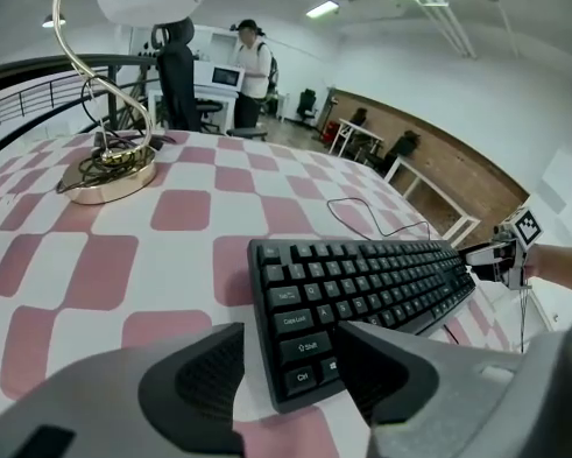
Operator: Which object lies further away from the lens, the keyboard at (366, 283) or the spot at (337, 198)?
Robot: The spot at (337, 198)
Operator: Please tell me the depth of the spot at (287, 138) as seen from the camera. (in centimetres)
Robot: 372.7cm
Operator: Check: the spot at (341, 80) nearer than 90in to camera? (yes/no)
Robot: No
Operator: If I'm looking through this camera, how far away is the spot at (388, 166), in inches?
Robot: 114.6in
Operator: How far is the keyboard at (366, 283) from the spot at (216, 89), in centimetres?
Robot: 211.0cm
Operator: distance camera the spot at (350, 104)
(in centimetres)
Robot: 386.6cm
